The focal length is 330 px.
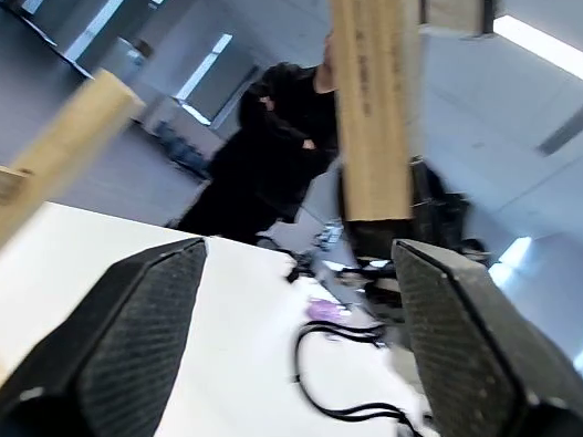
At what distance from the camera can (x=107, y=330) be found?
0.056 metres

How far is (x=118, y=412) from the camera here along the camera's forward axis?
0.057 metres

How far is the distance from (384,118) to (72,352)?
14.1 centimetres

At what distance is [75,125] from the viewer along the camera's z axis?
26.2cm

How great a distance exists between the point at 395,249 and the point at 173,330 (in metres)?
0.063

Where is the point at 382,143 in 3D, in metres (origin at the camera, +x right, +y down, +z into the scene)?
(0.042, -0.035, 0.153)

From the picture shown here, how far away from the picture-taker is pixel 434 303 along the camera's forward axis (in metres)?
0.071

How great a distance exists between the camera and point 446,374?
0.065 metres

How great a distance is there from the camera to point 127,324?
61 mm

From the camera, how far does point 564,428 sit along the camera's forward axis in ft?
0.136

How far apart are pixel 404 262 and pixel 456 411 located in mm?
38

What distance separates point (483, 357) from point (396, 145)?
11.5cm

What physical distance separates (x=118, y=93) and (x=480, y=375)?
0.987ft

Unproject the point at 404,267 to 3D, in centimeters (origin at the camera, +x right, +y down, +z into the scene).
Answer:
(3.1, 1.3, 9.0)

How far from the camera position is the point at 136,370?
63 mm

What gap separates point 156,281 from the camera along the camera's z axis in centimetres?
7.2

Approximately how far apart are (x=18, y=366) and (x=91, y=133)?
0.256m

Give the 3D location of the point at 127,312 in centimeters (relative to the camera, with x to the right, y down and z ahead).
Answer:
(-2.9, 1.7, 6.1)
